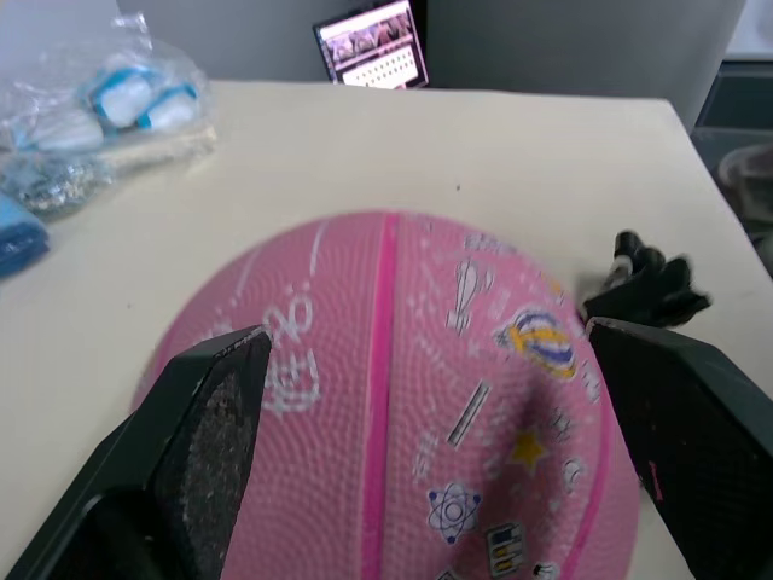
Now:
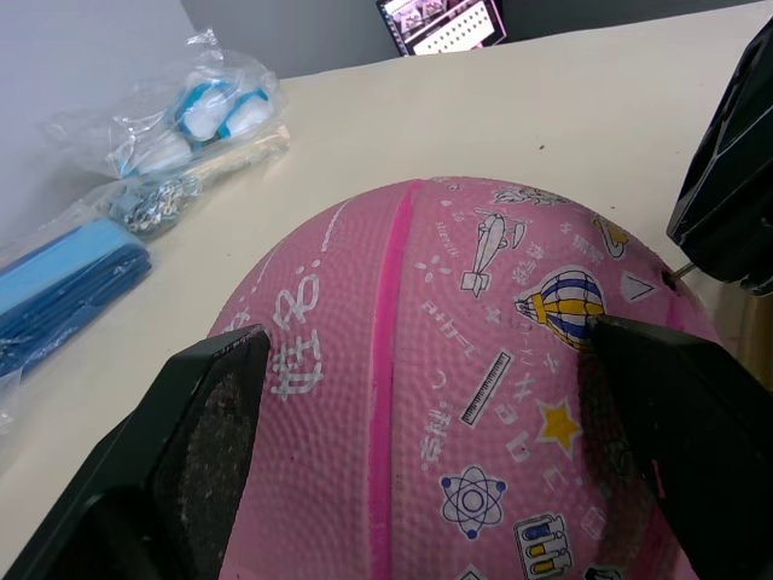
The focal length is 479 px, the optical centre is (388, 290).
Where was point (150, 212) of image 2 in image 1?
[53, 192]
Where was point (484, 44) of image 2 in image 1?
[408, 85]
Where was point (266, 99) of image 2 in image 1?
[194, 97]
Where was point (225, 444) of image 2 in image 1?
on the gripper
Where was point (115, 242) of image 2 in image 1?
[10, 218]
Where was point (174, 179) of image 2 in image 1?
[85, 162]
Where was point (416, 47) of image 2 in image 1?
[345, 76]
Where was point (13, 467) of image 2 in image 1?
out of view
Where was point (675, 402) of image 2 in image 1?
on the gripper
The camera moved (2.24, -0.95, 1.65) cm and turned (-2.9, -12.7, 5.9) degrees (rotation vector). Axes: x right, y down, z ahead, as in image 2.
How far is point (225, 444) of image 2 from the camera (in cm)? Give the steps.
Same point in image 1: it moves with the camera, so can't triangulate
Depth by eye ≈ 7.7 cm
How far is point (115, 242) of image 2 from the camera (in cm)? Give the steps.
Same point in image 1: (10, 218)
Lens distortion: too large to triangulate
Depth by eye ≈ 44.6 cm
